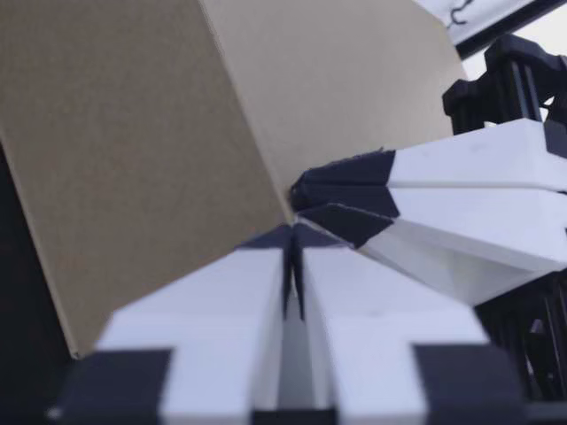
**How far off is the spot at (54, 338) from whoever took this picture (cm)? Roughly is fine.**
Estimated at 25 cm.

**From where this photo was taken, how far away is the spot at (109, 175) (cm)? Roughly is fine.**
Approximately 23 cm.

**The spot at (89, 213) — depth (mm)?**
Estimated at 239 mm.

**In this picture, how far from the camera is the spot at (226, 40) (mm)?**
200 mm from the camera.

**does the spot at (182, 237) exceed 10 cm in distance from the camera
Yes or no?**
yes

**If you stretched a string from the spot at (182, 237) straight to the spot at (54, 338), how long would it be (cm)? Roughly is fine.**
I get 9 cm.

